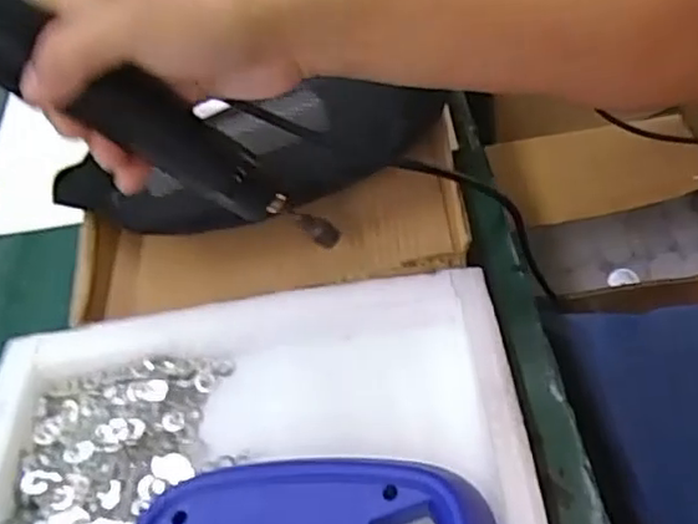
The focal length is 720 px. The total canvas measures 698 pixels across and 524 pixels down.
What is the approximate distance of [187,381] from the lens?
45.9 cm

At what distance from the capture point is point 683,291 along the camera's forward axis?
71.8 centimetres

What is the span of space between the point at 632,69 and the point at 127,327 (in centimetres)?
33.8

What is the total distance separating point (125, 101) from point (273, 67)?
79 millimetres

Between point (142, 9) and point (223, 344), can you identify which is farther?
point (223, 344)

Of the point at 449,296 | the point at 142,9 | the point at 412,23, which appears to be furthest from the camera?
the point at 449,296

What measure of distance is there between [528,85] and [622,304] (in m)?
0.392

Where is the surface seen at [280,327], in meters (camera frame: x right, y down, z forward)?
(-0.039, 0.038, 0.457)

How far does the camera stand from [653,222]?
3.533ft

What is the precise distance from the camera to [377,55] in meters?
0.372

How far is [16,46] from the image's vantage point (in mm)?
356

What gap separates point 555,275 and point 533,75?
0.778 meters

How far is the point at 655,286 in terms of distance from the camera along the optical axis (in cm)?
72.0

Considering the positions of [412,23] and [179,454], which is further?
[179,454]

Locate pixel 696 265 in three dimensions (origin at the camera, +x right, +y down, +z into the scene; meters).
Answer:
(0.555, 0.007, 1.086)

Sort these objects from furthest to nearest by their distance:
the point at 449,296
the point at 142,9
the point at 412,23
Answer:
the point at 449,296 > the point at 412,23 > the point at 142,9

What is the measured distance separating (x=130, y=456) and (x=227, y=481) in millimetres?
84

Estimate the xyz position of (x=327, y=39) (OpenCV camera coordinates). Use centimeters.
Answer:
(-1.0, -11.2, 35.5)

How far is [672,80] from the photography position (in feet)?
1.302

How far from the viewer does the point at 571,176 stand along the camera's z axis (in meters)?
0.960

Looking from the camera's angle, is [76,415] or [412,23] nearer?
[412,23]

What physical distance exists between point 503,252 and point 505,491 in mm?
172

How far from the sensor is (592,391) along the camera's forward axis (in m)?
0.628
